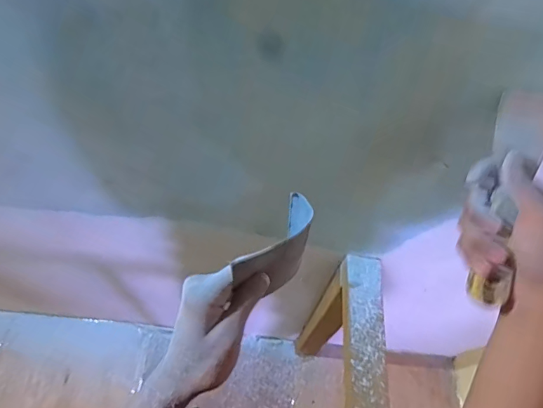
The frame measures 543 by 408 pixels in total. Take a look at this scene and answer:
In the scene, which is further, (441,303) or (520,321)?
(441,303)

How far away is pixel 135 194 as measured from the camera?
625 millimetres

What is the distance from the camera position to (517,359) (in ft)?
1.190

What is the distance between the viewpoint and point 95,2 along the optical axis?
0.325 m

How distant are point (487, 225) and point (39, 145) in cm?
128.6

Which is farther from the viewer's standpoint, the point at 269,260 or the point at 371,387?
the point at 371,387

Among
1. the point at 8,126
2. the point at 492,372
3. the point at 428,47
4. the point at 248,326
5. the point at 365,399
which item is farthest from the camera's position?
the point at 248,326

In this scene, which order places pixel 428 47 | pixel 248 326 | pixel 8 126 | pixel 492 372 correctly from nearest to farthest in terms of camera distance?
pixel 428 47 < pixel 492 372 < pixel 8 126 < pixel 248 326

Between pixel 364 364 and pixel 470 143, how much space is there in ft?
1.322

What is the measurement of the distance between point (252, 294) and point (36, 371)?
1419 mm

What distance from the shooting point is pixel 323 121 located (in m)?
0.435

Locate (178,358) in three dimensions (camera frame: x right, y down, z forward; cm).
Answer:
(-7.7, 12.8, 35.7)

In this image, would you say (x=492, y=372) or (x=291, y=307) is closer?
(x=492, y=372)

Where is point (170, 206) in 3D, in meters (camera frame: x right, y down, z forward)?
(-0.157, 0.004, 0.651)

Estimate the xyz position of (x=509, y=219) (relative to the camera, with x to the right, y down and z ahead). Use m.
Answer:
(0.205, 0.013, 0.362)

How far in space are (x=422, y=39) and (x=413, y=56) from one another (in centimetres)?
1.7

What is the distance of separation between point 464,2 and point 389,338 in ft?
4.806

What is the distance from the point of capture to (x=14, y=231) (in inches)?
56.30

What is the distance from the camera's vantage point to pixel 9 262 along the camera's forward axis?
150.6 centimetres

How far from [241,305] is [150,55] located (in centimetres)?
24.1

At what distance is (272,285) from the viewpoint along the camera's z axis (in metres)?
0.419

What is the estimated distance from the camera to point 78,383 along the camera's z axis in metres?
1.455

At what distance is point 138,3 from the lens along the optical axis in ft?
1.054
